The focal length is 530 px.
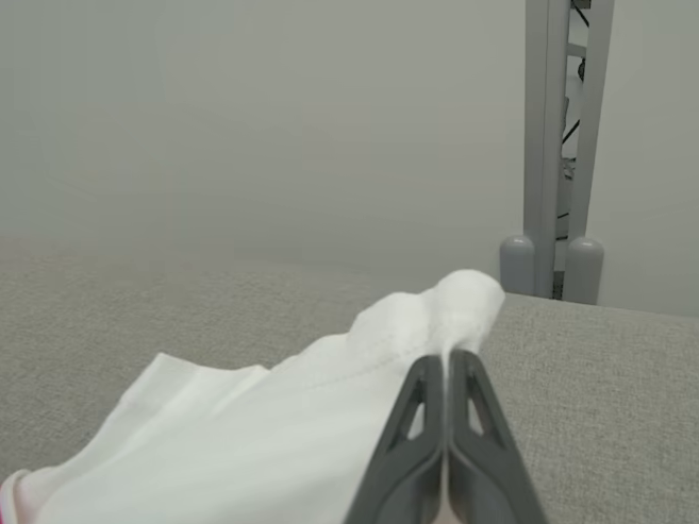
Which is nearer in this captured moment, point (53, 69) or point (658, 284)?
point (658, 284)

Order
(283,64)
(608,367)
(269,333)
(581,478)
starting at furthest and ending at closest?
(283,64) > (269,333) > (608,367) > (581,478)

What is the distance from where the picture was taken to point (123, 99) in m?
0.72

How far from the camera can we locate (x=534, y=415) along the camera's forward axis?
8.48 inches

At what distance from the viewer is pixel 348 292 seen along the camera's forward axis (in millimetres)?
340

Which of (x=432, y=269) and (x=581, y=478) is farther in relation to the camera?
(x=432, y=269)

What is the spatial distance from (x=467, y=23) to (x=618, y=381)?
14.38 inches

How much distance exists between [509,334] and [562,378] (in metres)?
0.04

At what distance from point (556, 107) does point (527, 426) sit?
0.36 metres

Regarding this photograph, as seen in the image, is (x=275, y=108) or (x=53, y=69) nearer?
(x=275, y=108)

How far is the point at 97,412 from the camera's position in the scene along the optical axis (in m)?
0.27

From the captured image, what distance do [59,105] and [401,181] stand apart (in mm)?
493

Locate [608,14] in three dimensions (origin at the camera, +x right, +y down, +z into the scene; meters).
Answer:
(0.211, -0.204, 0.425)

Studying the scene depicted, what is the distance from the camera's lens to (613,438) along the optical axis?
0.647ft

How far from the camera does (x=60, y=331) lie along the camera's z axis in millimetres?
350

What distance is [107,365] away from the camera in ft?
1.00

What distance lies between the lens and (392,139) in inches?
22.45

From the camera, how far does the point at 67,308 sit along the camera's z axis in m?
0.38

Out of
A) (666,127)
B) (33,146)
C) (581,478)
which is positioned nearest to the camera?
(581,478)

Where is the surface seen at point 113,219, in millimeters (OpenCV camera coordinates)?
(-353, -61, 880)

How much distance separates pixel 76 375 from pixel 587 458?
26.3cm

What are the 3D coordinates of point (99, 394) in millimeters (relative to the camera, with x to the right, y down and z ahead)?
(-124, 68, 281)

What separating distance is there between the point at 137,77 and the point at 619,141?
55.0 cm
